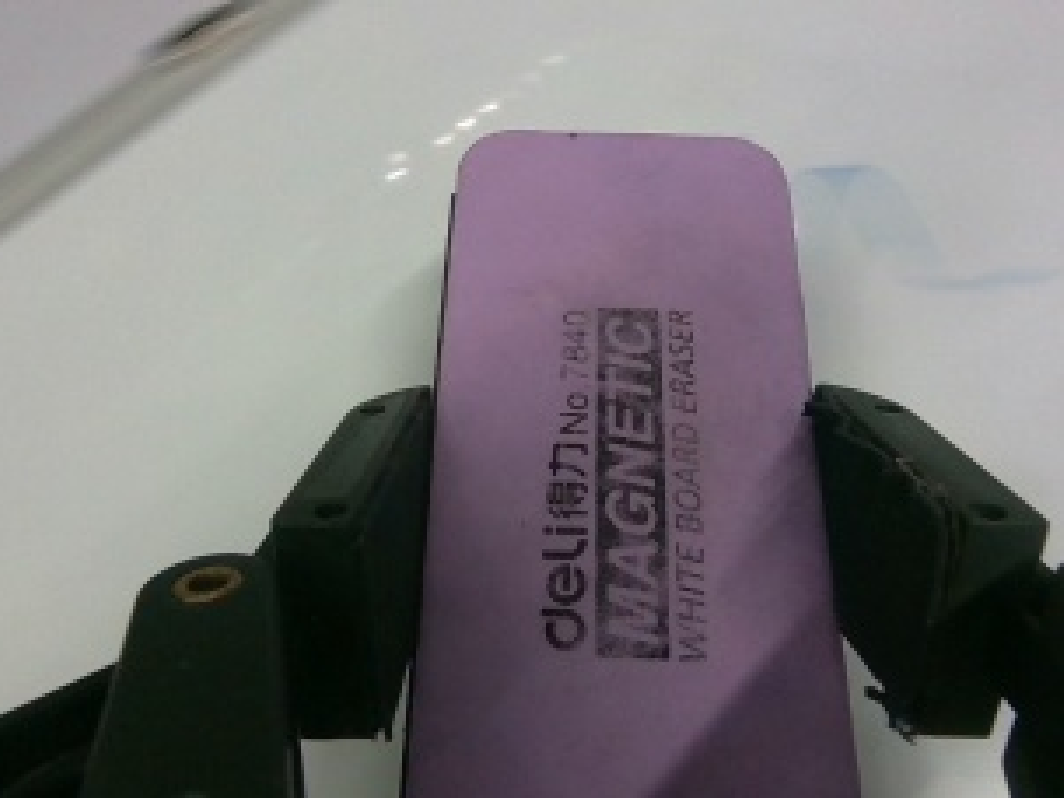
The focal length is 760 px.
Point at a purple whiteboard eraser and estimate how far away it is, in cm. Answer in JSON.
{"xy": [628, 691], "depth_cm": 7.8}
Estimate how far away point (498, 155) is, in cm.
10.4
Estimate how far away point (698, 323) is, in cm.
9.4
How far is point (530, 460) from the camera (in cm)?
8.7
